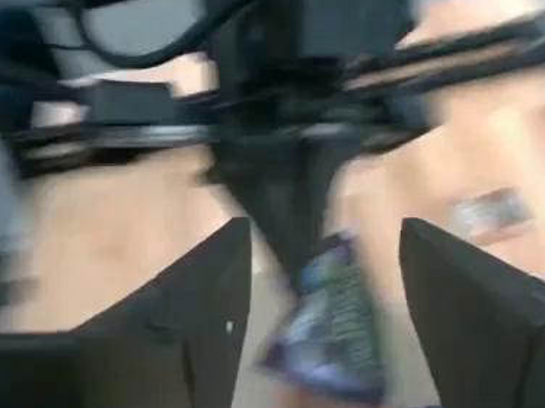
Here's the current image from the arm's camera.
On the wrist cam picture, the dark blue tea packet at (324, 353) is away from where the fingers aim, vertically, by 7.9 centimetres down.
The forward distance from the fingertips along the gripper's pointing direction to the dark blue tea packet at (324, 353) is 4.8 centimetres.
